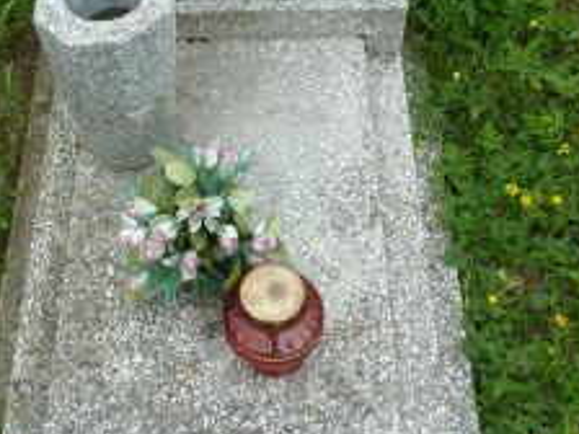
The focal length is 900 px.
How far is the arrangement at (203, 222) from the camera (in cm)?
111.5
